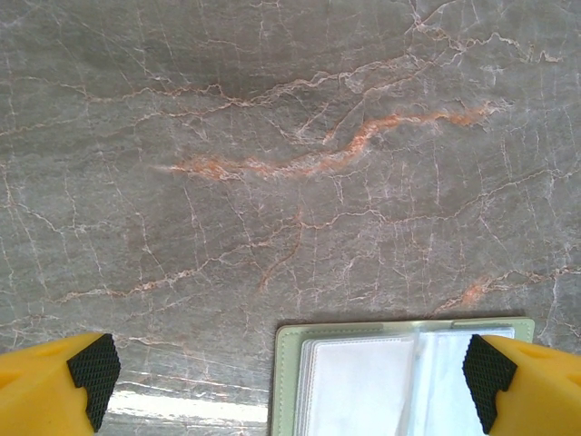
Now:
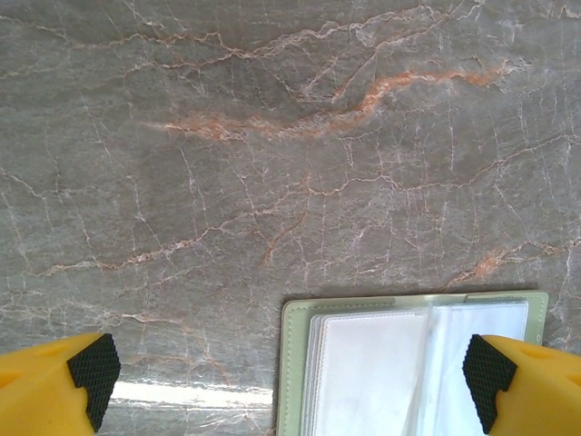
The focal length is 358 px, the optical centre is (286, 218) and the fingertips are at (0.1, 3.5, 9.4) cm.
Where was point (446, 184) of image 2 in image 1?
[432, 217]
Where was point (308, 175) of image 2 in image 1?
[300, 210]
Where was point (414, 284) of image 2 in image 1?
[402, 311]
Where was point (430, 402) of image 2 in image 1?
[418, 424]
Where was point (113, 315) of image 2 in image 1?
[120, 338]
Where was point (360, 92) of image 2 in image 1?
[350, 134]
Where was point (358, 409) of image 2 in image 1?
[348, 429]
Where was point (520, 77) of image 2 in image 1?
[502, 117]
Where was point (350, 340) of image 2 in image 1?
[340, 364]
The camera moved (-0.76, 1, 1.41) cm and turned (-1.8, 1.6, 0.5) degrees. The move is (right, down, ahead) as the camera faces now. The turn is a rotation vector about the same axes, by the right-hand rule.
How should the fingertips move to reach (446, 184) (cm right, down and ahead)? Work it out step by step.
Same point in image 1: (432, 217)
Lens distortion: small
With the camera's turn undone = (432, 217) rotated by (1.8, -1.6, -0.5) degrees = (420, 205)
Parallax in x = 420 - 446 = -26 px
Pixels from centre = 420 - 286 = 134 px
Depth = (focal length × move right - pixels from centre × move ahead) / parallax = (358 × (-0.76) - 134 × 1.41) / (-26) = (-272.08 - 188.94) / (-26) = -461.02 / (-26) = 17.7 cm
Right of the camera = (x - centre x) × depth / focal length = (446 - 286) × 17.7 / 358 = 7.9 cm
Down from the camera = (y - centre y) × depth / focal length = (184 - 218) × 17.7 / 358 = -1.7 cm
Offset = (right, down, depth) - fingertips = (7.9, -1.7, 17.7) - (0.1, 3.5, 9.4) = (7.8, -5.2, 8.3) cm
Would closing now pinch that exact spot? no
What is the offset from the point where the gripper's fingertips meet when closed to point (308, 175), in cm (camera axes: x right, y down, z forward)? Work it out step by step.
Same point in image 1: (300, 210)
Lens distortion: small
With the camera's turn undone = (300, 210) rotated by (1.8, -1.6, -0.5) degrees = (290, 199)
Parallax in y = 199 - 175 = 24 px
Pixels from centre = 199 - 218 = -19 px
Depth = (focal length × move down - pixels from centre × move ahead) / parallax = (358 × 1 - (-19) × 1.41) / 24 = (358 - (-26.79)) / 24 = 384.79 / 24 = 16.0 cm
Right of the camera = (x - centre x) × depth / focal length = (308 - 286) × 16.0 / 358 = 1.0 cm
Down from the camera = (y - centre y) × depth / focal length = (175 - 218) × 16.0 / 358 = -1.9 cm
Offset = (right, down, depth) - fingertips = (1.0, -1.9, 16.0) - (0.1, 3.5, 9.4) = (0.9, -5.4, 6.6) cm
Would closing now pinch that exact spot? no
